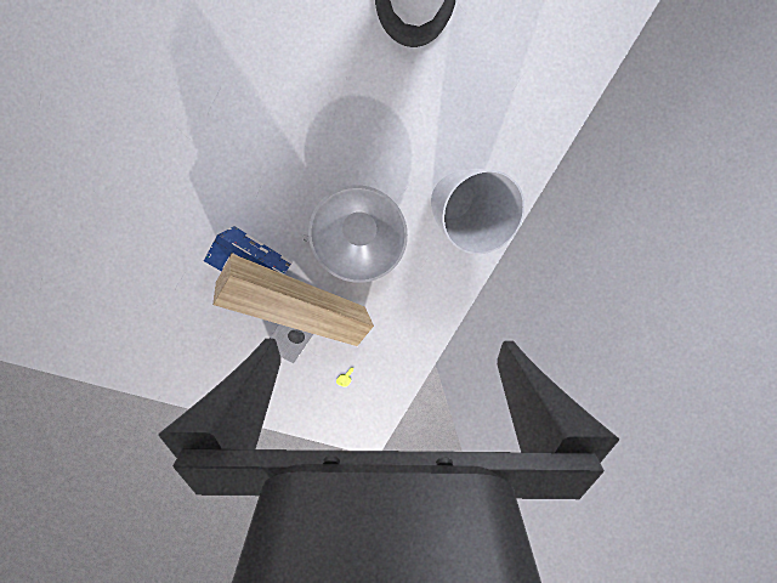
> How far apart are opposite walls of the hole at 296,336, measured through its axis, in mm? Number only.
27
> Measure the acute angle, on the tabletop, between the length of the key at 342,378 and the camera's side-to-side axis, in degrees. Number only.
56
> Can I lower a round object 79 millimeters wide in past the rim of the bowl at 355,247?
yes
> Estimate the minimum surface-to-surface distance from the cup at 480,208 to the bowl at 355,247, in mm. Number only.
37
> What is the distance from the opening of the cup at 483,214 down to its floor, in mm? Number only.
129
